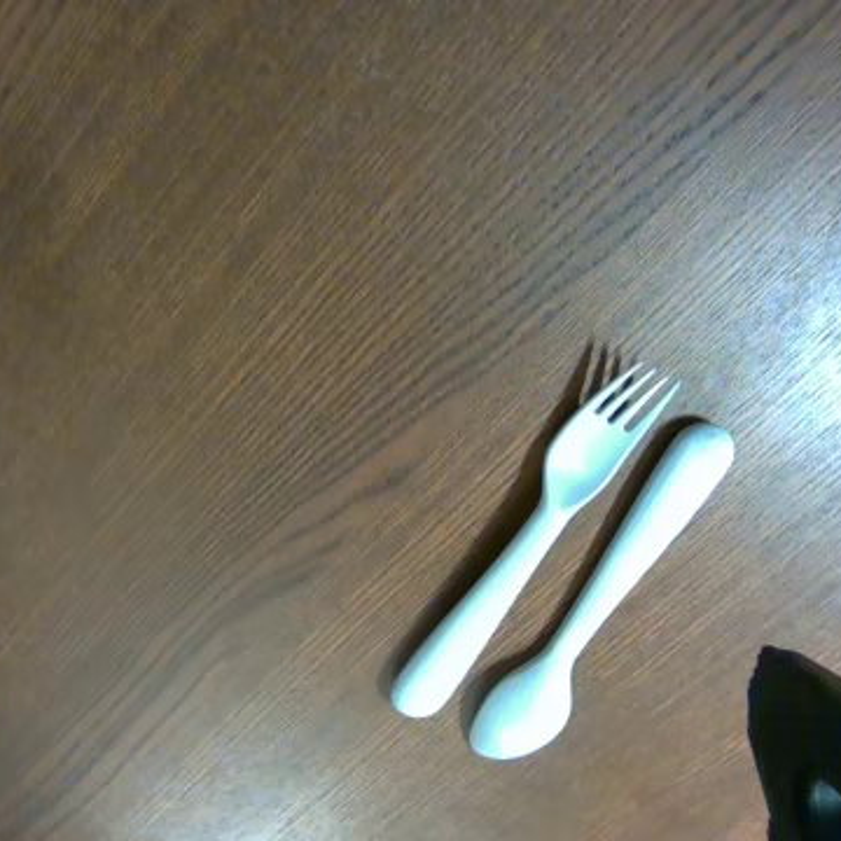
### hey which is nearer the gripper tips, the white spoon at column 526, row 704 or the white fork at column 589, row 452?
white fork

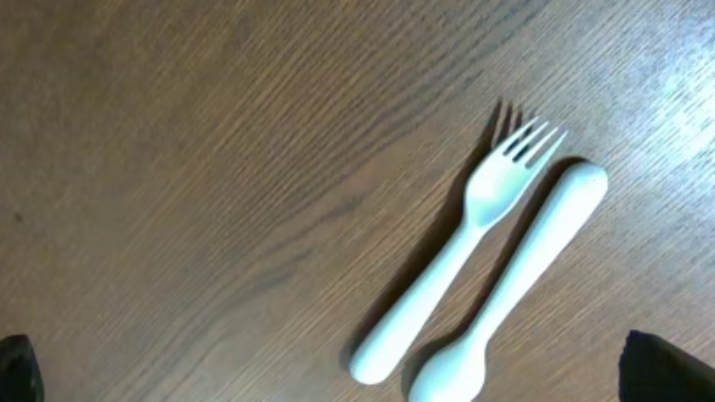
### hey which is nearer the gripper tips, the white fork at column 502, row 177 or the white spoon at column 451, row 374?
white fork

